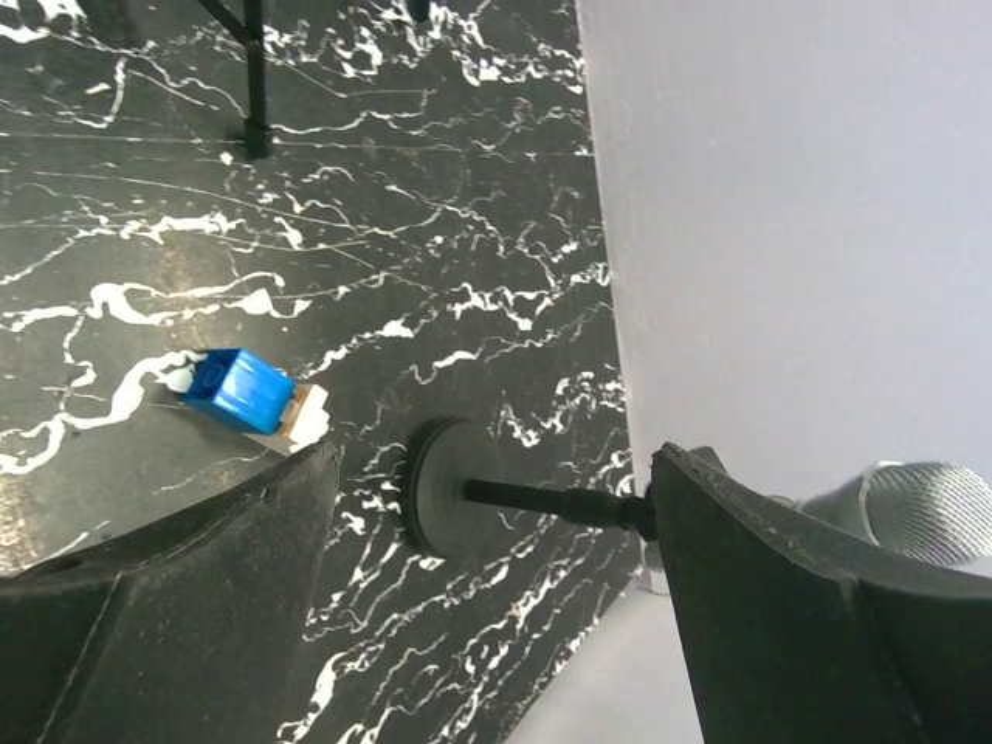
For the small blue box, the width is 0.050 m.
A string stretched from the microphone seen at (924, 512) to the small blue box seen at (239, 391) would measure 0.311 m.
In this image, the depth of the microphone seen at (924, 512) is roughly 0.239 m.
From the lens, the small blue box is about 0.306 m away.
